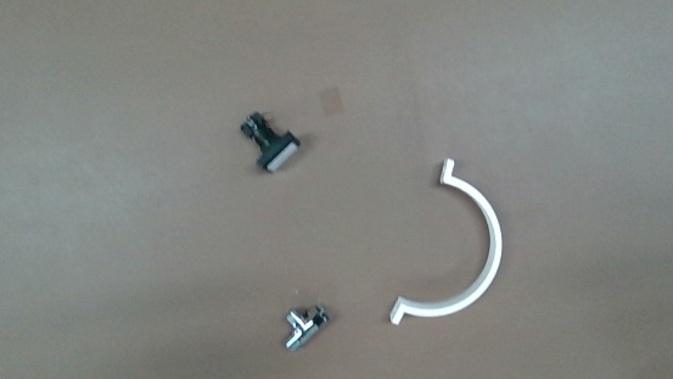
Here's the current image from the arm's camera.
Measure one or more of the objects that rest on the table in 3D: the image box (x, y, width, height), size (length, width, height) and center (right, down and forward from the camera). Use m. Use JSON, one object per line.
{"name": "black plastic part", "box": [241, 112, 60, 59], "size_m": [0.059, 0.048, 0.031], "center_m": [-0.077, -0.058, 0.531]}

